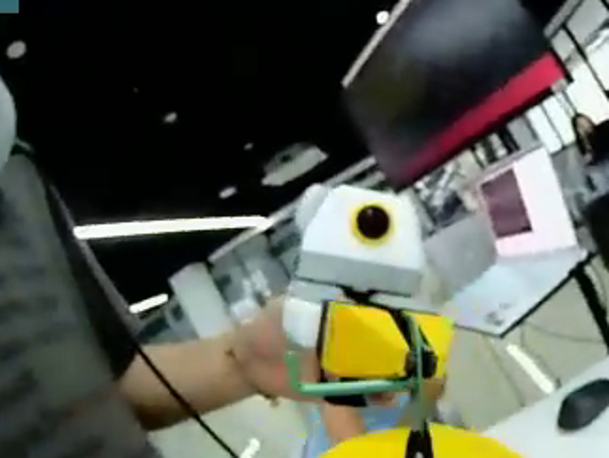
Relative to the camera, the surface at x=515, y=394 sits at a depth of 1.89 m.
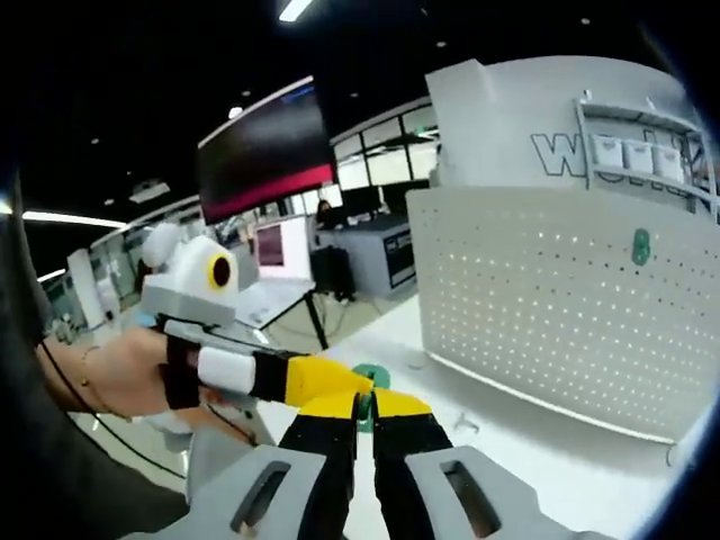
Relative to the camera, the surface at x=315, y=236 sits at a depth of 3.20 m.
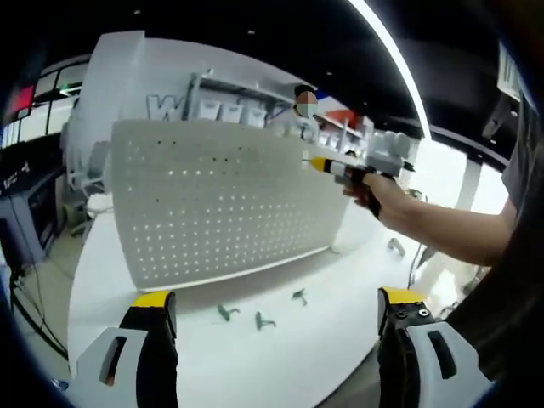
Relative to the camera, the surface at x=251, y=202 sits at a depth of 0.40 m.
